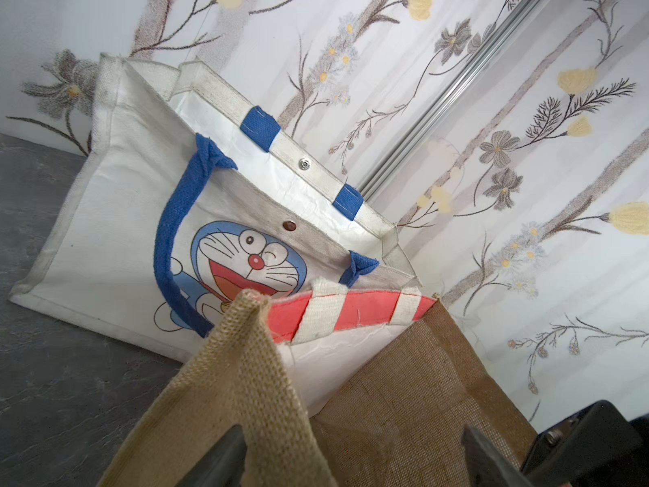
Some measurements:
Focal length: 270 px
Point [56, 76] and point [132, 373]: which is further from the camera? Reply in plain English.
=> The farther one is point [56, 76].
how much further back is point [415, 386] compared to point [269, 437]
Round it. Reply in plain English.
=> 17 cm.
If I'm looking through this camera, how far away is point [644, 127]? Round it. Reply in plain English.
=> The camera is 41 cm from point [644, 127].
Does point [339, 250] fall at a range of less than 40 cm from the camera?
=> Yes.
